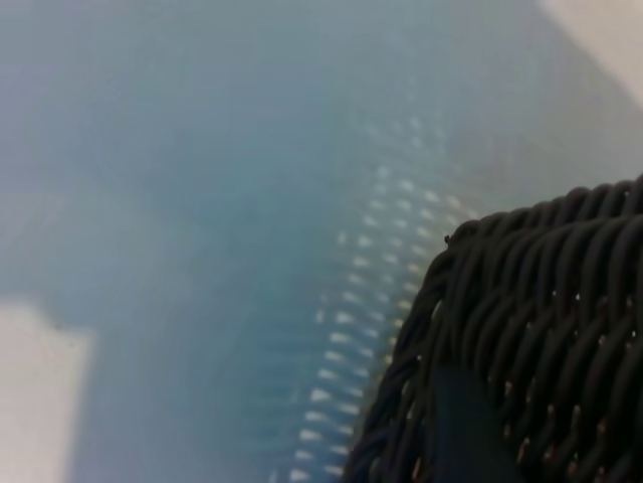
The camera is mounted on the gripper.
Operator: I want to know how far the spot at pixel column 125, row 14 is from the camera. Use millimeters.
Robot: 97
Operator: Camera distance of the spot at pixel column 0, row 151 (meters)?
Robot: 0.084
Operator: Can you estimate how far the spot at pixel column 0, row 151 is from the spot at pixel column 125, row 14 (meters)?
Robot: 0.034
